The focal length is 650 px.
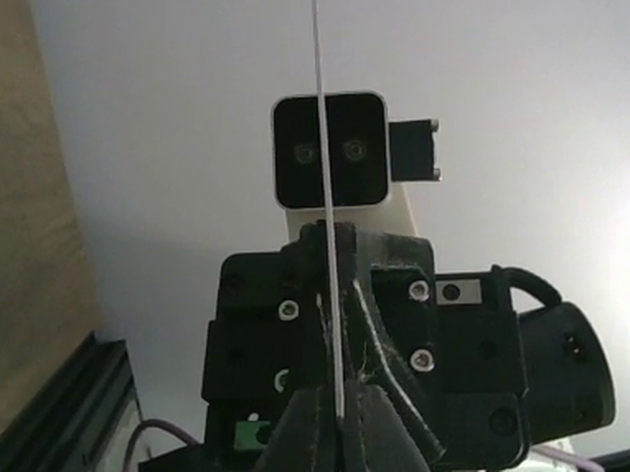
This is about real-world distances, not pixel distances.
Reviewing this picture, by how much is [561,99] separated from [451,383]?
2.042 ft

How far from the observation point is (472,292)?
220 millimetres

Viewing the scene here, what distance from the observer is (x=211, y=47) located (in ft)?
2.312

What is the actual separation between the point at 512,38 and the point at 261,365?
62.9 centimetres

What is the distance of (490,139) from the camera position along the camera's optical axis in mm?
743

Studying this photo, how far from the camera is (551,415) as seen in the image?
0.266 m

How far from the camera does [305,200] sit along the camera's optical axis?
23.1 centimetres

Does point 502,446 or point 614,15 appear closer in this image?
point 502,446

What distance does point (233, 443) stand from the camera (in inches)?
8.28

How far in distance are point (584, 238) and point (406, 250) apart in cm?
65.9

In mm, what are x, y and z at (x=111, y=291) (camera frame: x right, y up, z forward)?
(-228, -61, 737)

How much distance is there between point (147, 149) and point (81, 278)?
158 millimetres

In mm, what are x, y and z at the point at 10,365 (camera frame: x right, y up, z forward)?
(-213, -90, 465)

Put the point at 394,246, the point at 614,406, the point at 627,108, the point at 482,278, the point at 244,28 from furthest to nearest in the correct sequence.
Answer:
the point at 627,108 → the point at 244,28 → the point at 614,406 → the point at 482,278 → the point at 394,246

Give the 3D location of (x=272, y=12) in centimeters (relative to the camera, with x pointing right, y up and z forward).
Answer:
(-4.7, 24.8, 70.4)

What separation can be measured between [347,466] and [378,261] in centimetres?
9.1

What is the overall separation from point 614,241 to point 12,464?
0.672 meters

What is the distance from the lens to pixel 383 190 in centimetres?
22.9

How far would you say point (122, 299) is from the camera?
74.0 centimetres

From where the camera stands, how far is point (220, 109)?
2.349 feet

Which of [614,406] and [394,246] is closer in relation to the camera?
[394,246]

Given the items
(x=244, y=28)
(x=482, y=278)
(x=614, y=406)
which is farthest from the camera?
(x=244, y=28)
